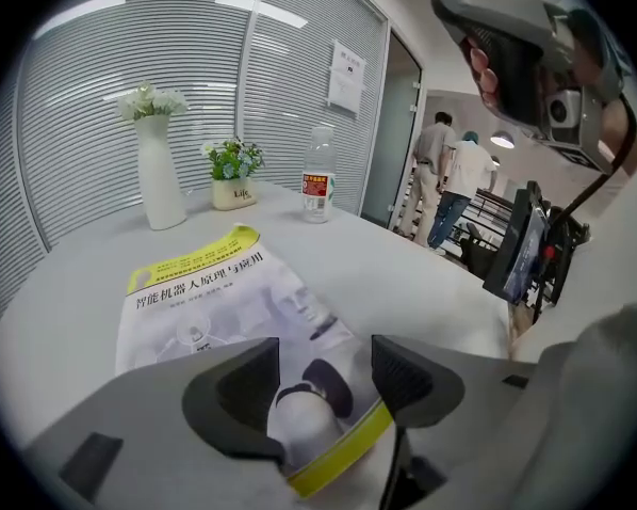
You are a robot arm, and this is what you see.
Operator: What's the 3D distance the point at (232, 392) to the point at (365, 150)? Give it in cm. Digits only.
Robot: 159.9
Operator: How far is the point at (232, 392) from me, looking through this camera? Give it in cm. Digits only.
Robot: 4.6
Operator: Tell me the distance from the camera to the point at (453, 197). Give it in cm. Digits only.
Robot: 150.5
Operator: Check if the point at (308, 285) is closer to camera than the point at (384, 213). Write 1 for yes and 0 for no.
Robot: 1
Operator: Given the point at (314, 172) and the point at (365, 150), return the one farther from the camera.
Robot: point at (365, 150)
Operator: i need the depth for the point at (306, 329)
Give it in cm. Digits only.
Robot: 11.8
